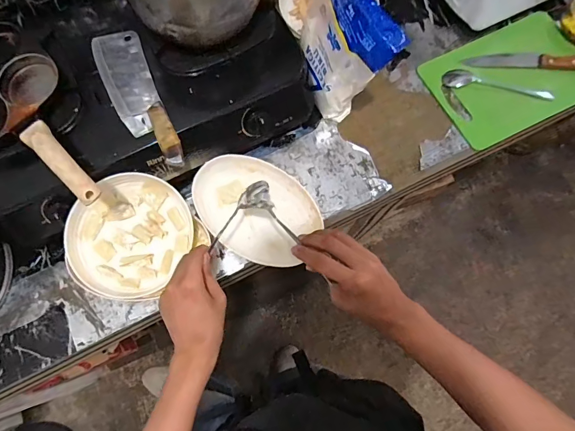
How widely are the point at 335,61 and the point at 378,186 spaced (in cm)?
22.4

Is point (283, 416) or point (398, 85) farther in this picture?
point (398, 85)

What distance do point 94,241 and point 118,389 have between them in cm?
100.1

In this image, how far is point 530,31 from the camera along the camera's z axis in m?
0.771

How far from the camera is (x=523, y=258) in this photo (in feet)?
4.950

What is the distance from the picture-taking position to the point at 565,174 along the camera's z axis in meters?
1.597

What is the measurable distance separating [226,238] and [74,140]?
303 millimetres

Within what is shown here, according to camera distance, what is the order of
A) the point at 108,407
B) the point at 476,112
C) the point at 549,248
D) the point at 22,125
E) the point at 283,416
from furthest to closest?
the point at 549,248, the point at 108,407, the point at 476,112, the point at 22,125, the point at 283,416

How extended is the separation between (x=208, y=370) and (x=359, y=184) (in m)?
0.412

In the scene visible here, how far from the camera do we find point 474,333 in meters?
1.408

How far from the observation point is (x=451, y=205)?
4.993 ft

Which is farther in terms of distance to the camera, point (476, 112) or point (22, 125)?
point (476, 112)

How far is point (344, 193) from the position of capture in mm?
667

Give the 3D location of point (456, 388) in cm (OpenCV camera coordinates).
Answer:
(17.8, 18.3, 40.6)

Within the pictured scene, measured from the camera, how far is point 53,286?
599 millimetres

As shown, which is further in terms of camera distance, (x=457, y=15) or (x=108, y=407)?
(x=108, y=407)

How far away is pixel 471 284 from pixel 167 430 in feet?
4.530

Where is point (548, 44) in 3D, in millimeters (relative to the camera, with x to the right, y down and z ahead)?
(506, -334, 763)

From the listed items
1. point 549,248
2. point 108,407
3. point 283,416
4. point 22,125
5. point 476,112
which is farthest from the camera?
point 549,248

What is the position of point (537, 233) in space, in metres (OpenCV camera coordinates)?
(0.978, 0.069, 1.539)

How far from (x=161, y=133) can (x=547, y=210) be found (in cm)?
161.0

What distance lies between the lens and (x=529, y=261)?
4.951 ft

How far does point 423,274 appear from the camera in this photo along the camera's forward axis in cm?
145.2
